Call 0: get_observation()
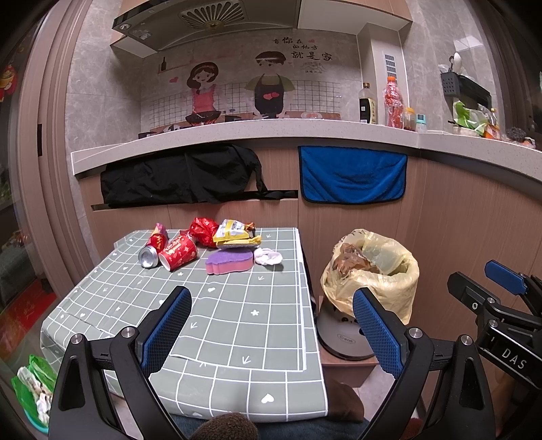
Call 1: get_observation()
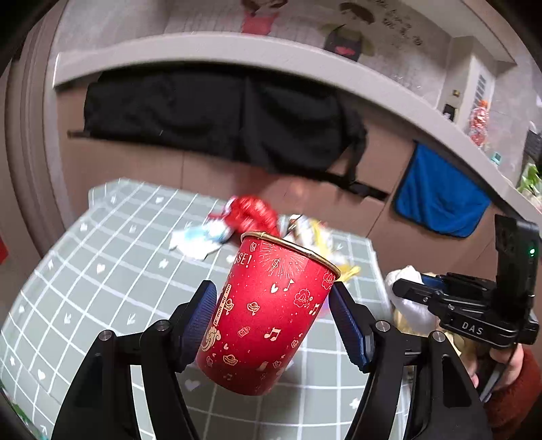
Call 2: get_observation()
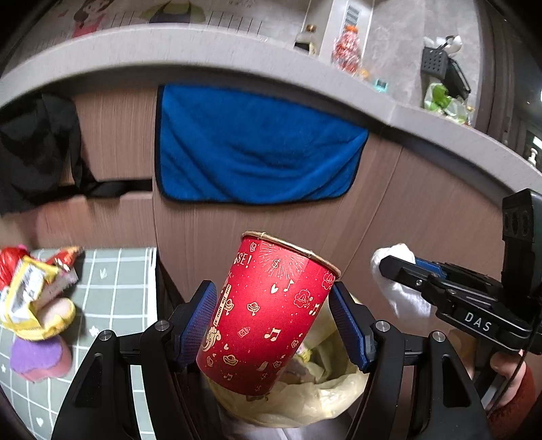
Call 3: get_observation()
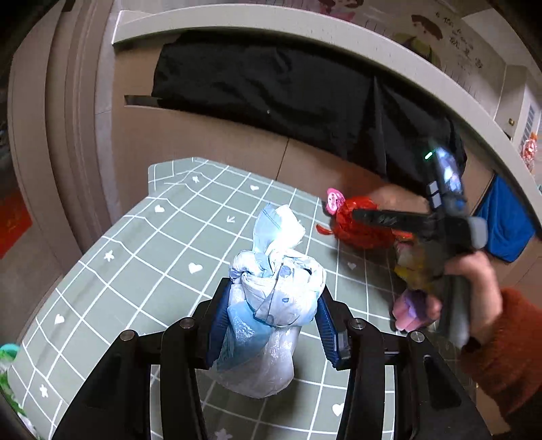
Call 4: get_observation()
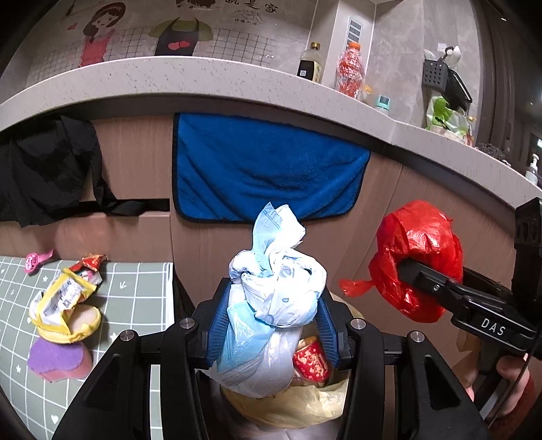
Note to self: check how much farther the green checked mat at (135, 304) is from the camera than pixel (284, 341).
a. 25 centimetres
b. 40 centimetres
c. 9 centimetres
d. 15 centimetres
d.

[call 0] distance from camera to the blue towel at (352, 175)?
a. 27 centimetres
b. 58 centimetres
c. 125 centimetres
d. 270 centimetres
b.

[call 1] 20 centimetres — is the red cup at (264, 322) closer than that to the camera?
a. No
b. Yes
b.

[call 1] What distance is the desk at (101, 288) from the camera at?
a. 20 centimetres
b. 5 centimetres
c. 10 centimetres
a.

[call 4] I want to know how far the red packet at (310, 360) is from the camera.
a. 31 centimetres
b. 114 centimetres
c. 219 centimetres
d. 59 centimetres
a.

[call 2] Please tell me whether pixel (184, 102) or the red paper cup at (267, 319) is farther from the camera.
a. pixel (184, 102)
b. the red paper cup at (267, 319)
a.

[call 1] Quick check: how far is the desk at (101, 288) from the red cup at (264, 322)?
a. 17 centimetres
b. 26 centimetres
b.

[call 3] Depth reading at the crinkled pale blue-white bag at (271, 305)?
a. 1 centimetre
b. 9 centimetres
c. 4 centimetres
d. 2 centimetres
b.

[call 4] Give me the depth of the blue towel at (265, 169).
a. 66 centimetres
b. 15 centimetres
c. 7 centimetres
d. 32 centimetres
d.

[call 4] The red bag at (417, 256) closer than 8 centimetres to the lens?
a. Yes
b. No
b.

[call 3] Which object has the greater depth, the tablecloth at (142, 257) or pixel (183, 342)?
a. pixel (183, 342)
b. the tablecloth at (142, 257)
b.

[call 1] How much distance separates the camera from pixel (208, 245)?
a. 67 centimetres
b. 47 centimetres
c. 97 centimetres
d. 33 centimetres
d.

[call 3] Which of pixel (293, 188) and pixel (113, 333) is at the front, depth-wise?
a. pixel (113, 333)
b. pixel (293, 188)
a.

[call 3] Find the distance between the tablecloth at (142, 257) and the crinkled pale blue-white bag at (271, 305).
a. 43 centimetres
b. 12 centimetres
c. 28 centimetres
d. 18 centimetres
d.

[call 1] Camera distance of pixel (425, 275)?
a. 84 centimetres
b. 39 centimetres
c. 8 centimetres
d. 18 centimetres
d.

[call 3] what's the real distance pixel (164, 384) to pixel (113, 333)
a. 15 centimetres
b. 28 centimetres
a.

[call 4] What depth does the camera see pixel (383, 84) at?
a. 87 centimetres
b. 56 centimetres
b.

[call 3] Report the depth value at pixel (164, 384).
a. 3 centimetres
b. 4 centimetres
b.

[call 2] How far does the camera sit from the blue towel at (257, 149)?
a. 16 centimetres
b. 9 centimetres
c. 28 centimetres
c.

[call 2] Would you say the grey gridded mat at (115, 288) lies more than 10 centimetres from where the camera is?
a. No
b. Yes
b.

